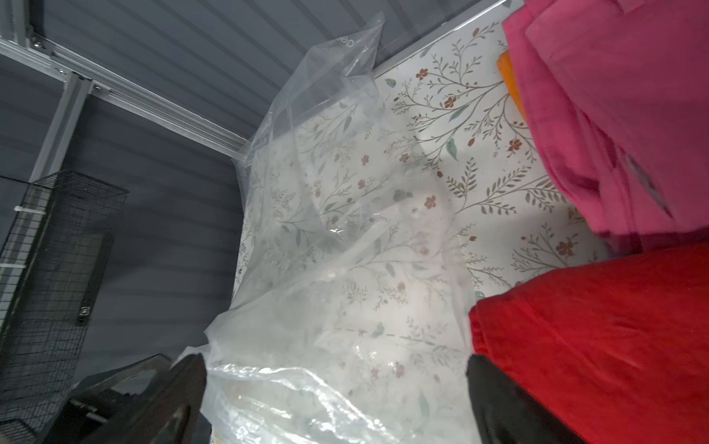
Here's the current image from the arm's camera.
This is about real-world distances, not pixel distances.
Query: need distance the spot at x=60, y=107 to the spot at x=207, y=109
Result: 267 mm.
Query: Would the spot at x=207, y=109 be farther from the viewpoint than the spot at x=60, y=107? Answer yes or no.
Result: Yes.
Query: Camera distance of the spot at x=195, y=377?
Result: 88 mm.
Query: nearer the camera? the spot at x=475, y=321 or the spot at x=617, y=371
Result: The spot at x=617, y=371.
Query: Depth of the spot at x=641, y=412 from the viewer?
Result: 149 mm.
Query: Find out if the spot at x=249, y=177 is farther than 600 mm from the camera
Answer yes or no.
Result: Yes.
